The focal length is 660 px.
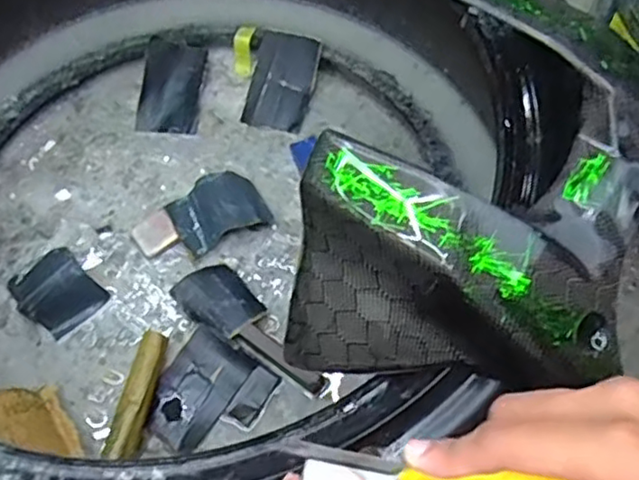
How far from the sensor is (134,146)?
29.74 inches

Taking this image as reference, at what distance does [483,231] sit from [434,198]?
3.0 cm

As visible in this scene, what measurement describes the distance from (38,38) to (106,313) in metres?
0.35

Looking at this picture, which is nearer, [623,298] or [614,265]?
[614,265]

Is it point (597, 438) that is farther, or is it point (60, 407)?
point (60, 407)

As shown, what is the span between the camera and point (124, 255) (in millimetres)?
691

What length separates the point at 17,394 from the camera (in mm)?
588

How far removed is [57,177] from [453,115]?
45.3cm

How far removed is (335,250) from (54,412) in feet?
1.16

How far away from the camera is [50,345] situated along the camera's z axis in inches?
25.58

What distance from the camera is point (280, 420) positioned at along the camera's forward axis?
0.62 m

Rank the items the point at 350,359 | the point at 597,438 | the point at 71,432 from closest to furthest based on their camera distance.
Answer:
the point at 597,438 → the point at 350,359 → the point at 71,432

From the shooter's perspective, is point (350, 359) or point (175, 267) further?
point (175, 267)

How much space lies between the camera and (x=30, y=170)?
0.74 m

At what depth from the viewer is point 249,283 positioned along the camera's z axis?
0.68 m

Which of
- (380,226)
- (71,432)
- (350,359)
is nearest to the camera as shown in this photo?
(380,226)

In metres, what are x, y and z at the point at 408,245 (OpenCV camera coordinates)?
(0.047, 0.003, 0.348)

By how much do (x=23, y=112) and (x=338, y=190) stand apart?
52.7cm

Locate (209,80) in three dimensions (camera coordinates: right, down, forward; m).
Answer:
(-0.133, -0.194, 0.801)

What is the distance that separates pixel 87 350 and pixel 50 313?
0.174 ft

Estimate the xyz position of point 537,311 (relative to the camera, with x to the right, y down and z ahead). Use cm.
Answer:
(11.4, 3.8, 34.4)

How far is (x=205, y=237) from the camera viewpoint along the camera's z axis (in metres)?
0.68

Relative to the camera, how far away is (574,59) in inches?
14.32
